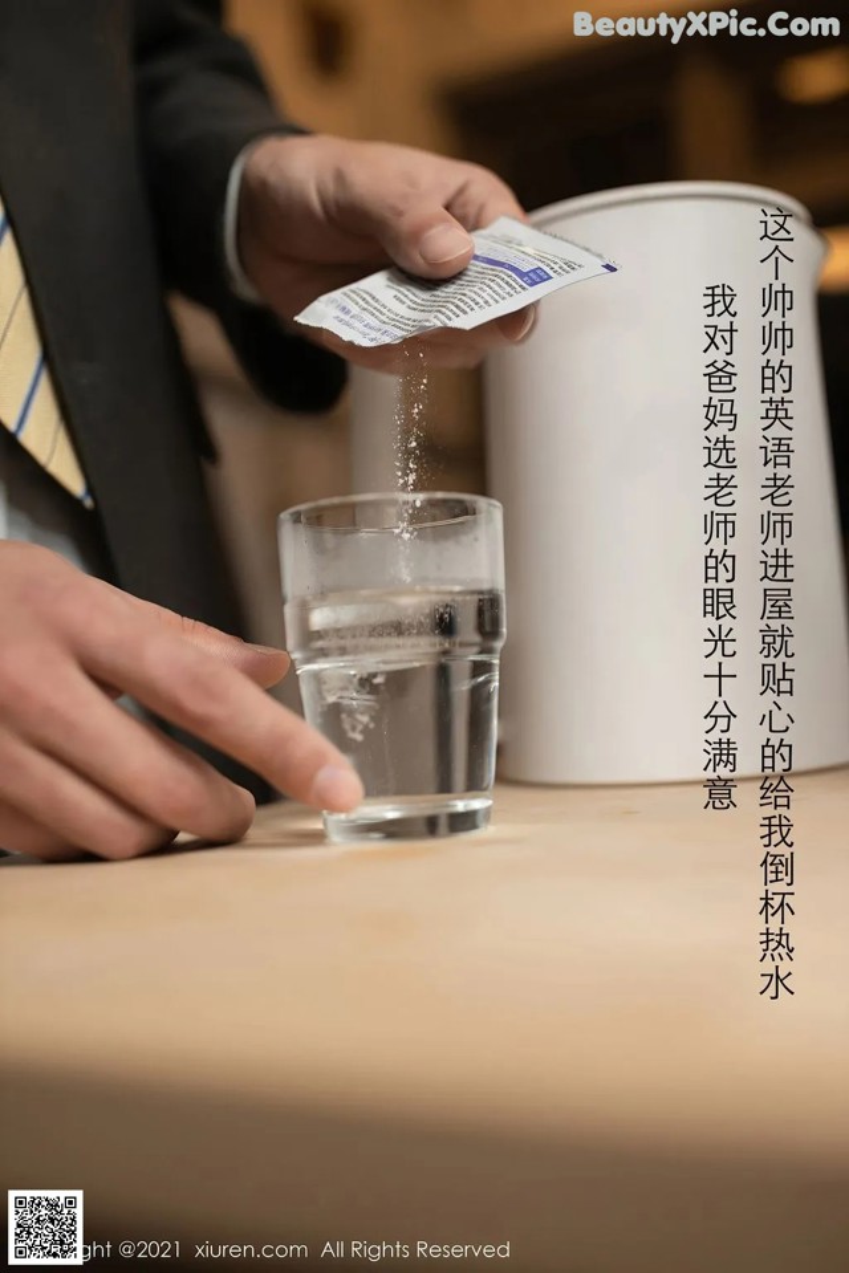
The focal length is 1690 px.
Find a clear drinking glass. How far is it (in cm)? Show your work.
Position in the image: (401, 651)
Endpoints: (380, 495), (425, 834)
Apparent span = √((425 − 380)² + (834 − 495)²) = 342 px
Actual span ≈ 9.8 cm
Depth = focal length × actual span / apparent span = 1690 × 9.8 / 342 = 48.4 cm
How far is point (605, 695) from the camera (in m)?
0.61
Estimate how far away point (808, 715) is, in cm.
60.8
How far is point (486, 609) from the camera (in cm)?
49.8
